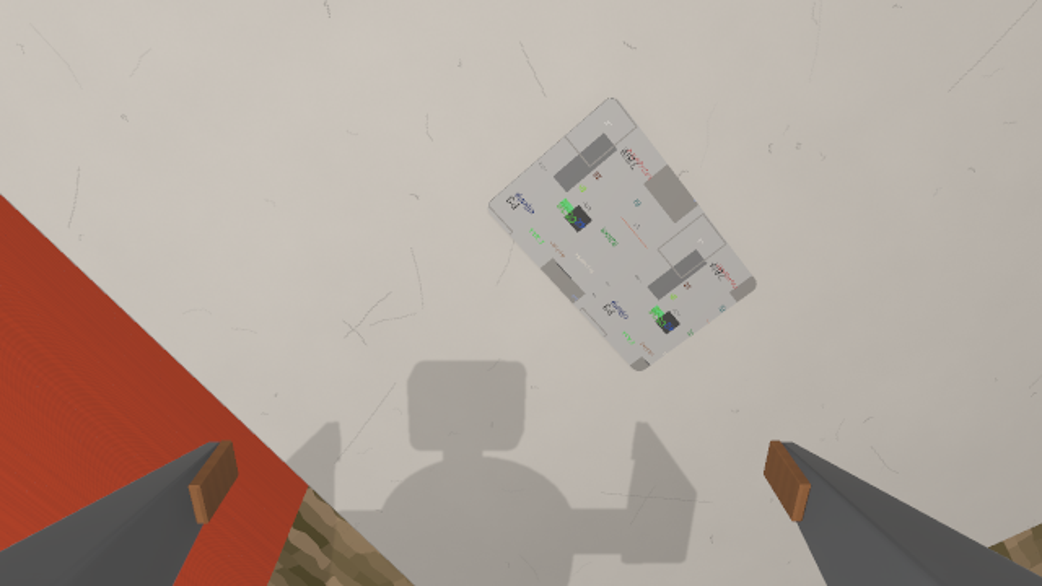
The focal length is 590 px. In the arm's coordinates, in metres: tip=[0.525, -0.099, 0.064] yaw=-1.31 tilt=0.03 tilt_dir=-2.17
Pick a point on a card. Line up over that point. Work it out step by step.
Card: at (622, 236)
Where the gripper would land: (500, 285)
Error right in the picture ~ 0.041 m
Error up in the picture ~ 0.018 m
Picture right, in the arm's axes = (cos(yaw), sin(yaw)) = (cos(-1.31), sin(-1.31)) = (0.258, -0.966)
Picture up, in the arm's axes = (-sin(yaw), cos(yaw)) = (0.966, 0.258)
Move = error right * picture right + error up * picture up = 0.041 * (0.258, -0.966) + 0.018 * (0.966, 0.258) = (0.028, -0.035) m
Target = tip + move = (0.525, -0.099) + (0.028, -0.035) = (0.553, -0.134) m
Distance to move = sqrt(0.028**2 + (-0.035)**2) = 0.045 m
Lined up before moving (within 0.02 m)? 0.045 >= 0.02, so no
